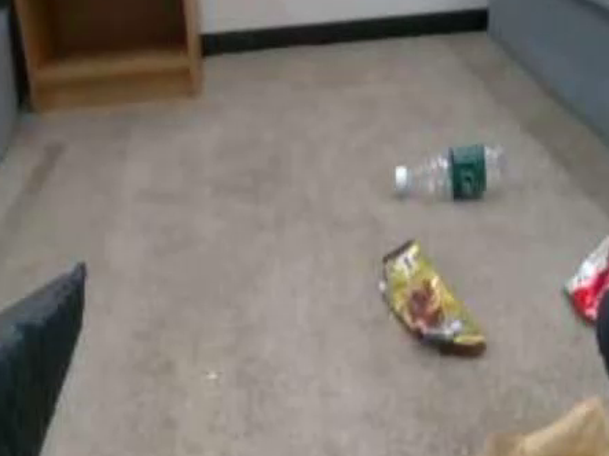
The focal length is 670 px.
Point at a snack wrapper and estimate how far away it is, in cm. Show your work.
Location: (414, 293)
Edges: (405, 326), (451, 292)
Size in the image = √((451 - 405)² + (326 - 292)²) = 57 px
Real size ≈ 7.6 cm
Depth = focal length · real size / size in the image = 670 · 7.6 / 57 = 89.3 cm
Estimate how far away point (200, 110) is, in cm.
156.4
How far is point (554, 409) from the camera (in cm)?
73.5
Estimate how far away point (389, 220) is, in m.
1.098
